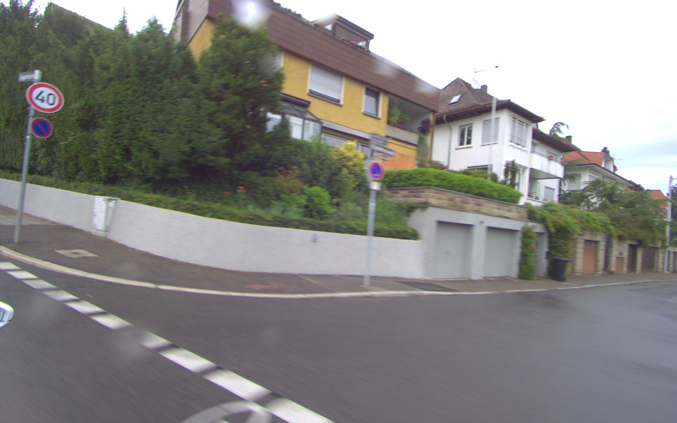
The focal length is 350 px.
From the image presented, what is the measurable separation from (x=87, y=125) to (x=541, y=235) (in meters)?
19.4

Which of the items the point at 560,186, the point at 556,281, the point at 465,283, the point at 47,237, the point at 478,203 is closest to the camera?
the point at 47,237

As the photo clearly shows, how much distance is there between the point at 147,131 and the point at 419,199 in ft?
28.1

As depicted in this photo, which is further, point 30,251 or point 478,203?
point 478,203

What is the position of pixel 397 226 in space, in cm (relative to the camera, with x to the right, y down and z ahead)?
(194, 16, 1167)

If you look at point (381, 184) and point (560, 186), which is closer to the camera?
point (381, 184)

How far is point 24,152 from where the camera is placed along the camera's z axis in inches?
521

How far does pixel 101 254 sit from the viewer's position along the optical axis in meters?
7.25

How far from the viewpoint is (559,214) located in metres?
17.3

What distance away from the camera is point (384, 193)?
1365 cm

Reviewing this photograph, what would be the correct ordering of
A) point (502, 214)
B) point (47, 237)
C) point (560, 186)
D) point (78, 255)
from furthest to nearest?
point (560, 186)
point (502, 214)
point (47, 237)
point (78, 255)

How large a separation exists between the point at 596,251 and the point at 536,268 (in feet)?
31.7

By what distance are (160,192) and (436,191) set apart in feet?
28.9

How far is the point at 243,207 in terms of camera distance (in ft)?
30.2

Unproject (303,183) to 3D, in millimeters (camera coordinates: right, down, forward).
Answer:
(-1112, -1078, 10470)

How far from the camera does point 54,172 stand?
1249 centimetres

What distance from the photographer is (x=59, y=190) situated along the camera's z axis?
36.0ft

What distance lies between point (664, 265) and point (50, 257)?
1659 inches

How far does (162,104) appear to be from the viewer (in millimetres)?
8651

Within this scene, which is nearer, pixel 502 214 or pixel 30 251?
pixel 30 251

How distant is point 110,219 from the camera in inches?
354

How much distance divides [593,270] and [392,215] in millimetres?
17292

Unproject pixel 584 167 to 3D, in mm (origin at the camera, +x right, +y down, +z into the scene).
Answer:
(27792, -5775, 39499)
